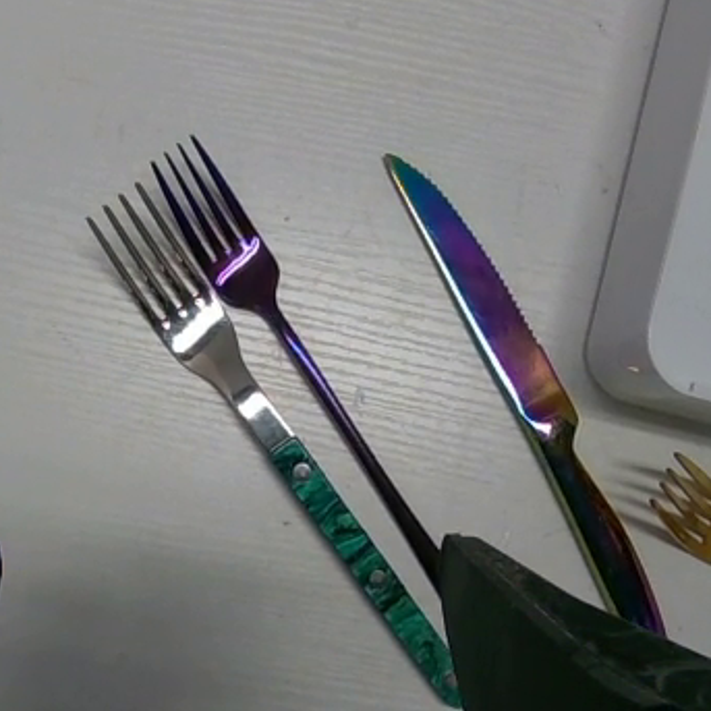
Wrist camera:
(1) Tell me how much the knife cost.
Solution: Can't tell from the photo.
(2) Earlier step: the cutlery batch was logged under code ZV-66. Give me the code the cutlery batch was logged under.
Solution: ZV-66
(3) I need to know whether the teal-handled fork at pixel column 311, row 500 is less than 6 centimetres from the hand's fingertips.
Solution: No.
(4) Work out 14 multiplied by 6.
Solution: 84
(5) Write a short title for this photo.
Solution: Colourful Cutlery on a Pale Table
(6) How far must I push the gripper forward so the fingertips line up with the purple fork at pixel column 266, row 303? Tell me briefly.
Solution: 14.4 centimetres forward.
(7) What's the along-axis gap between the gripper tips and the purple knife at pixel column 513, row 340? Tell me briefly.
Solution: It's 14.0 centimetres.
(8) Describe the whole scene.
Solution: Several pieces of cutlery lie on a pale, lightly grained surface, including a silver fork with a green marbled handle, a dark purple fork and an iridescent serrated knife. The tines of a gold-coloured fork show at the right edge, below part of a white object with rounded corners. A dark gripper part reaches in from the bottom right.
